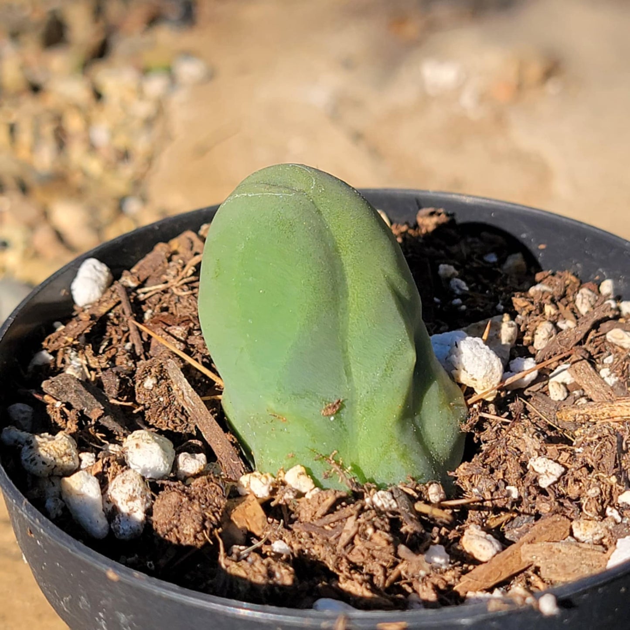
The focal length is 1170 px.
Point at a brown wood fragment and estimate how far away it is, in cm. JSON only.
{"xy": [513, 556], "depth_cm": 15.5}
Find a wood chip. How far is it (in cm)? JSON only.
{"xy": [205, 423], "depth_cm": 17.7}
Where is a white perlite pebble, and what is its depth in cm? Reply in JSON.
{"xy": [85, 502], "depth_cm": 16.1}
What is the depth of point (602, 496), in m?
0.17
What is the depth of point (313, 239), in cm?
15.2
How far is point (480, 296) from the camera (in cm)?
20.5
